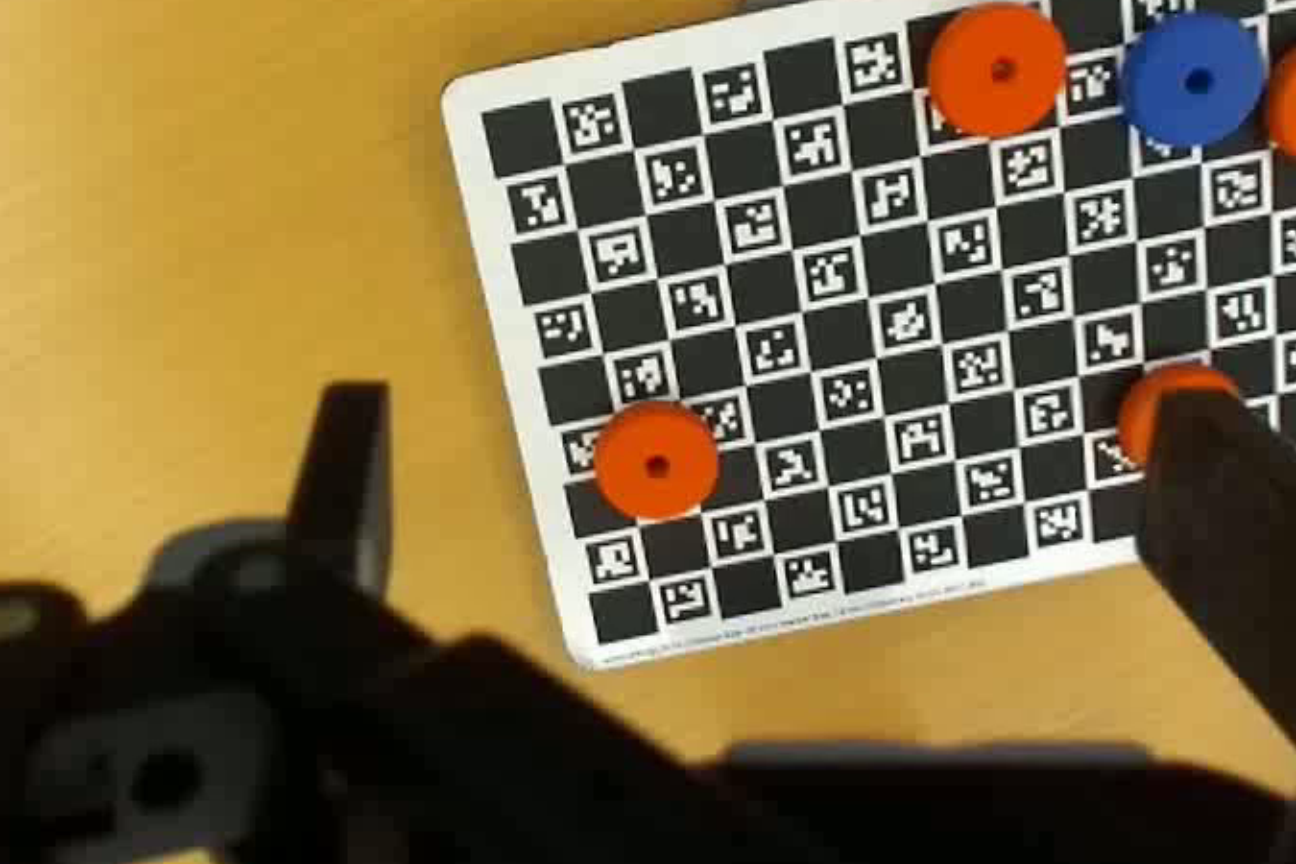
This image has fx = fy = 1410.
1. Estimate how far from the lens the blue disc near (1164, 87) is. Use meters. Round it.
0.39 meters
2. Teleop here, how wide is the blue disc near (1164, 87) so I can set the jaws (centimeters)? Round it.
4 centimeters
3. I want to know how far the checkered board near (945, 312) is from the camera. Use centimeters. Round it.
42 centimeters
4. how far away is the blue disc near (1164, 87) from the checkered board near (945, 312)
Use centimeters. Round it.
9 centimeters
